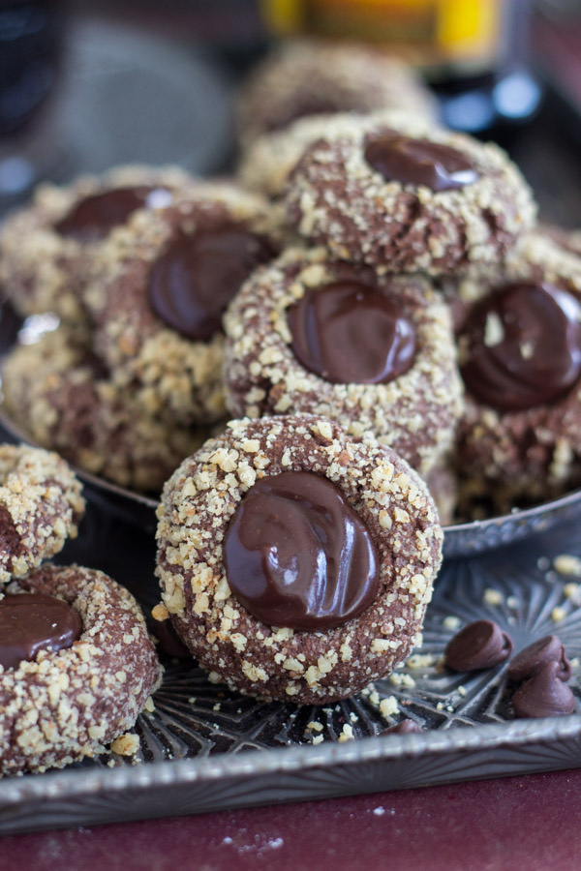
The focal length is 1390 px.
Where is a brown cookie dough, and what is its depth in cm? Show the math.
Position in the image: (215, 533)
Endpoints: (199, 450), (391, 669)
Span in the image = √((391 - 199)² + (669 - 450)²) = 291 px
Real span ≈ 4.8 cm
Depth = focal length × real span / span in the image = 1390 × 4.8 / 291 = 22.9 cm
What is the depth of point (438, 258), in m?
0.251
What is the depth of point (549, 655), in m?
0.242
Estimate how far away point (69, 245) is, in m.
0.294
